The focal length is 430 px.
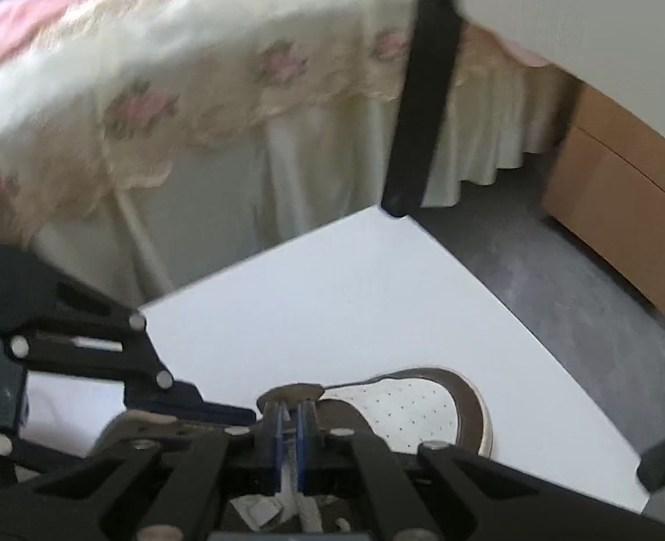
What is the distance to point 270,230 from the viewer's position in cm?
51.7

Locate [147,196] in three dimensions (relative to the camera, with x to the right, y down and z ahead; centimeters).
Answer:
(-17.5, -7.4, 38.5)

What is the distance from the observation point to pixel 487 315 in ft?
1.04

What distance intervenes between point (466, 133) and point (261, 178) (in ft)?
1.31

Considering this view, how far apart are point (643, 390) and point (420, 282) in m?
0.71

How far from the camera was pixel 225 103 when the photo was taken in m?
0.39

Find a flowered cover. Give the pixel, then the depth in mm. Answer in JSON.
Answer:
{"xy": [123, 99], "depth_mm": 324}

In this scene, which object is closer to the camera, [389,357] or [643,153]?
[389,357]

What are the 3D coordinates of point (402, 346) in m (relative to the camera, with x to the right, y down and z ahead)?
(0.050, 0.053, 0.300)

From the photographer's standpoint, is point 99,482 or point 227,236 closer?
point 99,482

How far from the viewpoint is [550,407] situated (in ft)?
0.89

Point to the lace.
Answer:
[290, 468]

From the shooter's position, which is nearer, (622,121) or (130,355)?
(130,355)

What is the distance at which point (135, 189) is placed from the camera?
369 millimetres

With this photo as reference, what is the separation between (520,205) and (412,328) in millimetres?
817

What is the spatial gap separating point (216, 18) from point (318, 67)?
0.432 feet

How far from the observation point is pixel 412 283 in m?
0.34

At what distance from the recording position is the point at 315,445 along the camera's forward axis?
9.9cm

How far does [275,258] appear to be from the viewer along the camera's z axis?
13.62 inches
